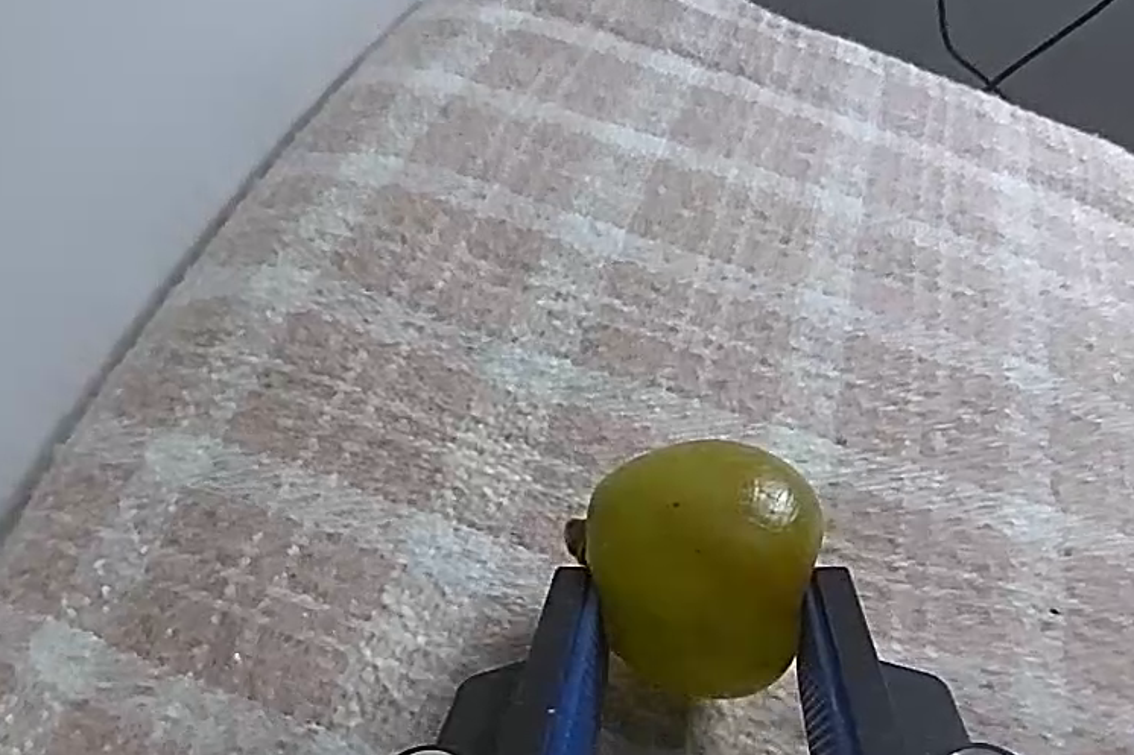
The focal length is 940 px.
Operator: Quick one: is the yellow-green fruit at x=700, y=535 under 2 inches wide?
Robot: Yes.
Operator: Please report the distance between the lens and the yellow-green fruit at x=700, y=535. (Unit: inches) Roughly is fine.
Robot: 4
